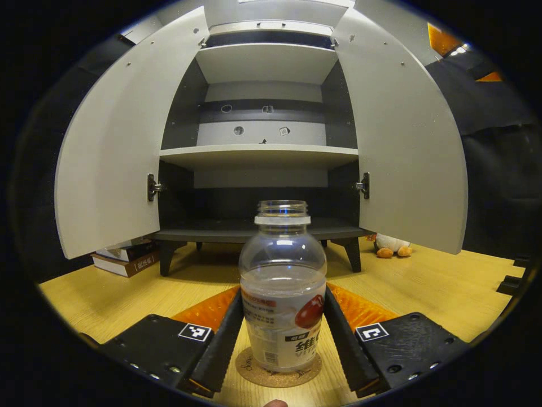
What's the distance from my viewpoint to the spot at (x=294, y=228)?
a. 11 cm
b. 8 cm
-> a.
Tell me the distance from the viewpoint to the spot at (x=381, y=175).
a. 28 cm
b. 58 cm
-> a.
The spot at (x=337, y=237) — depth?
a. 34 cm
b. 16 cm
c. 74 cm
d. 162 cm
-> a.
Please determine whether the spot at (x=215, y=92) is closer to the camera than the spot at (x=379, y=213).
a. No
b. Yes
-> a.
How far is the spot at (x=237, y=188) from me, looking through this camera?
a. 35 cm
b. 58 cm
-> b.
